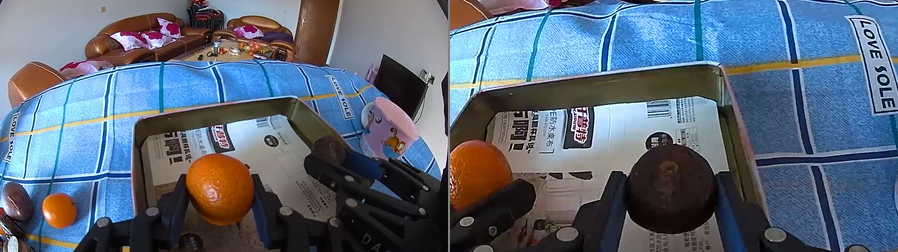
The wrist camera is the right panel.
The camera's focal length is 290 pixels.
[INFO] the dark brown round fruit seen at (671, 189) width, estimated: 3 cm
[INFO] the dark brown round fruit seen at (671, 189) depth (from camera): 10 cm
